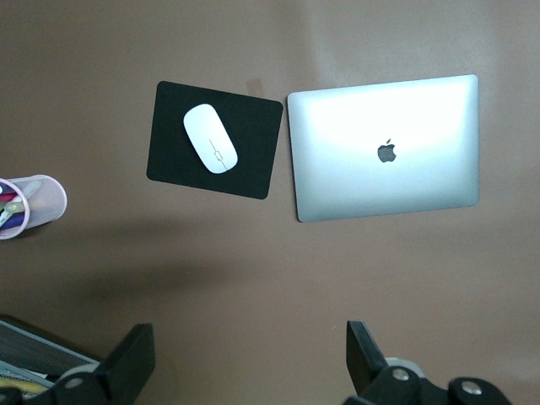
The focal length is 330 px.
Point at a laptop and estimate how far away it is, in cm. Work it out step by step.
Location: (389, 148)
Edges: (292, 158), (477, 139)
Size in pixels = √((477 − 292)² + (158 − 139)²) = 186 px
Real size ≈ 29.9 cm
Depth = focal length × real size ÷ size in pixels = 330 × 29.9 ÷ 186 = 53.0 cm
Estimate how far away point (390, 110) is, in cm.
51.7
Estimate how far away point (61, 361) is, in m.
0.57
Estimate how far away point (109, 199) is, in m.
0.55
